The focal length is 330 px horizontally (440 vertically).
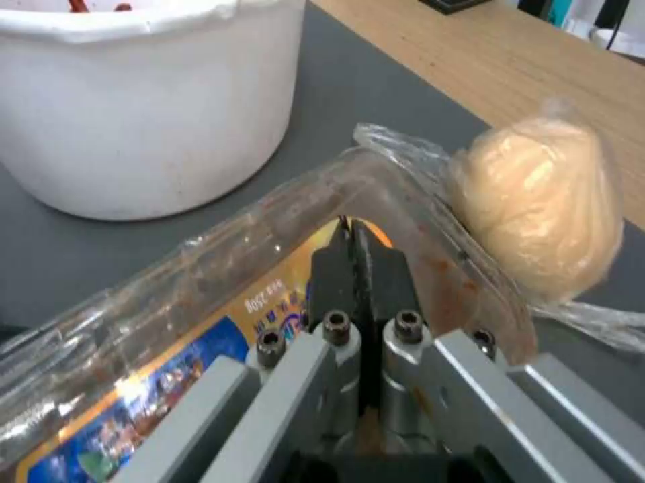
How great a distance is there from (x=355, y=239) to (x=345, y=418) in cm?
4.9

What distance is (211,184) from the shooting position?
0.628ft

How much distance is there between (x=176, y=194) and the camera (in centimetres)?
18.1

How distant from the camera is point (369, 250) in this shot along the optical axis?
0.115 metres

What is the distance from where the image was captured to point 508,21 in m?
0.414

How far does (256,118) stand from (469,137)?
0.551 feet

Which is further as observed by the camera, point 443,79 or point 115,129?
point 443,79

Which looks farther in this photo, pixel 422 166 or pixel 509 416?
pixel 422 166

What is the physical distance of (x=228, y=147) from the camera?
18.5 centimetres

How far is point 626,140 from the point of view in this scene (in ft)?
0.907

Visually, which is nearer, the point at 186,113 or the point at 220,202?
the point at 186,113

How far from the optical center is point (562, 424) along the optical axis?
6.6cm

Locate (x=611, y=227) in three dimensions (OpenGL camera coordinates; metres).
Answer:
(0.138, 0.004, -0.155)

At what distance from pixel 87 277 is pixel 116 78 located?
0.272 ft

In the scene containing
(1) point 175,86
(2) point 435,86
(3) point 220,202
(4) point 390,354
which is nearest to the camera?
(4) point 390,354

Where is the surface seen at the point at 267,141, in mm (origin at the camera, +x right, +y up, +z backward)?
(-36, 47, -210)

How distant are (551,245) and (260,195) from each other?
15.9 centimetres

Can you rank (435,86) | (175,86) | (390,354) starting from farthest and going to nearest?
1. (435,86)
2. (175,86)
3. (390,354)

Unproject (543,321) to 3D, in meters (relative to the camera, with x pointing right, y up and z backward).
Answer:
(0.114, -0.032, -0.168)

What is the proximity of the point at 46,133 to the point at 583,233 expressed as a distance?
24.4cm

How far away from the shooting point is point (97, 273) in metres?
0.169

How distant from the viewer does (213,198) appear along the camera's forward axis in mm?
198

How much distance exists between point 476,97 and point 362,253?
0.246 m
